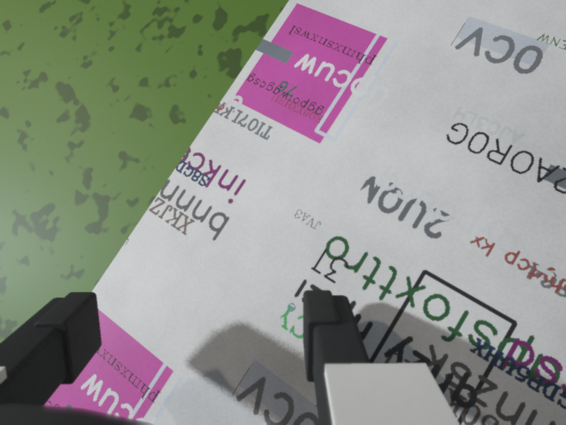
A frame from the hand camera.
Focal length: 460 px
**Question:** How far is the spot at pixel (396, 286) from where the picture was taken? (in centimetres)
**Answer:** 15.4

**Question:** Distance of the spot at pixel (155, 242) from the lens? (in centimetres)
**Answer:** 18.1

**Question:** Give me the range from the camera to the spot at pixel (70, 234). (in centimetres)
**Answer:** 19.2

